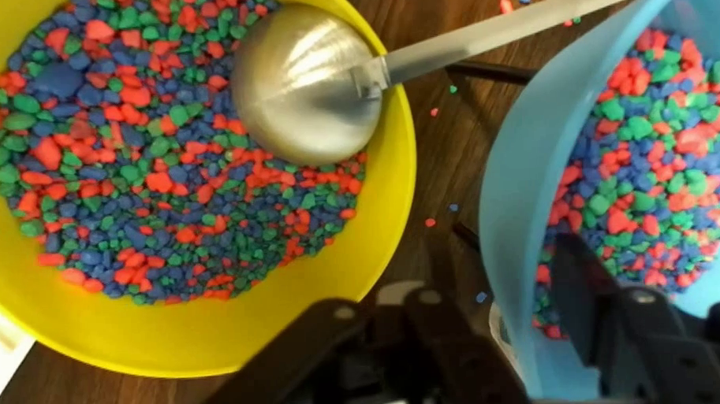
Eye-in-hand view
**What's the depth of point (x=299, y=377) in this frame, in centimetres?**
9.9 cm

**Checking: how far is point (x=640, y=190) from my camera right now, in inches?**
8.1 in

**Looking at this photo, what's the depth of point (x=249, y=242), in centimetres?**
28.8 cm

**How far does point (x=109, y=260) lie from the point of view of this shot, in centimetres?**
25.5 cm

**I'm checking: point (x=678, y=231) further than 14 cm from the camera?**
yes

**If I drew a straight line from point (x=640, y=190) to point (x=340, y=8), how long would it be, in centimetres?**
13.1 cm

